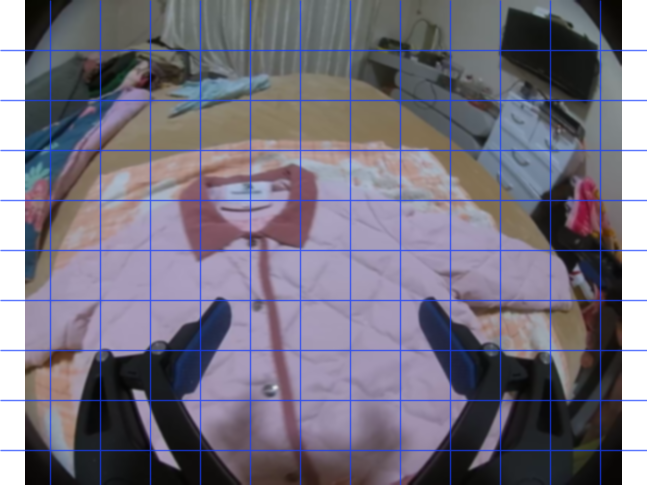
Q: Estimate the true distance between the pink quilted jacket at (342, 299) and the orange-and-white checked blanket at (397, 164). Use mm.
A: 391
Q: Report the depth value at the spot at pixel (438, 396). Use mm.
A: 186
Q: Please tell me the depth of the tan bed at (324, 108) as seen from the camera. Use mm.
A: 770
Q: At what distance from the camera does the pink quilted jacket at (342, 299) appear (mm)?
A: 266
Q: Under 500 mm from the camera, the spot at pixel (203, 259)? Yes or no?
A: Yes
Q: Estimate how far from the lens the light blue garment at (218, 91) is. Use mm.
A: 751
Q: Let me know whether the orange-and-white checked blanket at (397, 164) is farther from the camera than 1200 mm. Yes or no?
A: No
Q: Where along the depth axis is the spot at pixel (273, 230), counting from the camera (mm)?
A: 324
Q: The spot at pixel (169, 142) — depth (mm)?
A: 530
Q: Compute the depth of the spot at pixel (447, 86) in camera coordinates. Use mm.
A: 1491
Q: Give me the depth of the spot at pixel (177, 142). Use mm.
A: 528
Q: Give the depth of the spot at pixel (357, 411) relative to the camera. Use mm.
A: 177
